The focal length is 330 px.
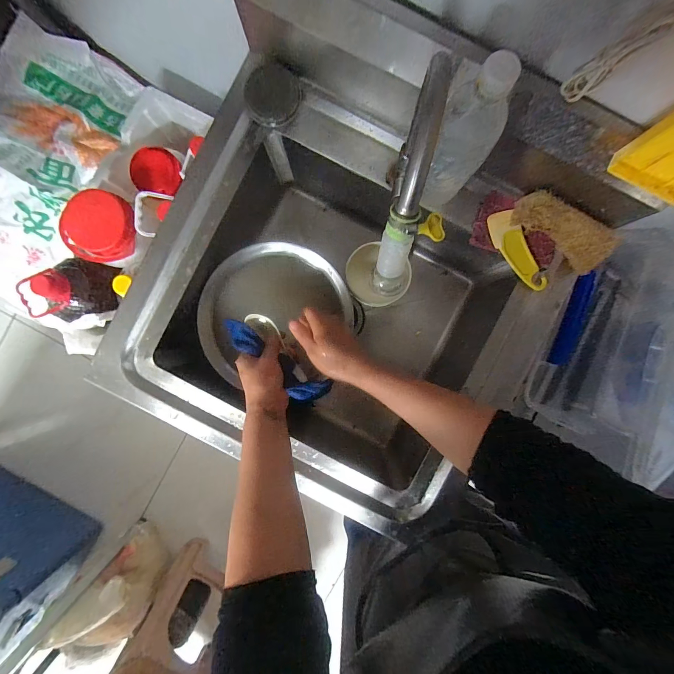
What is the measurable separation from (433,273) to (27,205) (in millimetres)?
1118

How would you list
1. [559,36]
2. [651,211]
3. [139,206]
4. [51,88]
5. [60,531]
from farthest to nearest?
[60,531] > [51,88] > [139,206] > [651,211] > [559,36]

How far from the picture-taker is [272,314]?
0.633 m

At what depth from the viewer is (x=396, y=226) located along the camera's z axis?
291mm

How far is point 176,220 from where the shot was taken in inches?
19.83

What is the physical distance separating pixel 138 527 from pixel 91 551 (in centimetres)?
19.4

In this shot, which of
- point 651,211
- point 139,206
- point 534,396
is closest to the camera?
point 651,211

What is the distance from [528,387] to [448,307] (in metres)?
0.231

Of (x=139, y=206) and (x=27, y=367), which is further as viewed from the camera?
(x=27, y=367)

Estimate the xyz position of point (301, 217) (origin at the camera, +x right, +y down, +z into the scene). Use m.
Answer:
(-0.077, -0.257, 0.713)

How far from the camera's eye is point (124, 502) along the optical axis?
130.4 cm

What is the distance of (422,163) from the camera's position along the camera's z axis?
0.257 meters

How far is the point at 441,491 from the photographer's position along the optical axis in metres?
0.503

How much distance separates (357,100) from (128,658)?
59.20 inches

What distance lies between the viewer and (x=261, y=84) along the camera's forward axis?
0.495 metres

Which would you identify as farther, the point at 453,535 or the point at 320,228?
the point at 320,228

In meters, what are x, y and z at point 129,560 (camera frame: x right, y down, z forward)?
(-0.710, 0.765, 1.127)

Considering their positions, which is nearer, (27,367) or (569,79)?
(569,79)

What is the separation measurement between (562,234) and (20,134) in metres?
1.317

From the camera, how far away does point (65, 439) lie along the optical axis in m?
1.353

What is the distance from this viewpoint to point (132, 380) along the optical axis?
514 mm

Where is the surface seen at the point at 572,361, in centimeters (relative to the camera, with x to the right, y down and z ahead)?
(42.0, 4.4, 58.9)

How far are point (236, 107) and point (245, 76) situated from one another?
0.146 feet
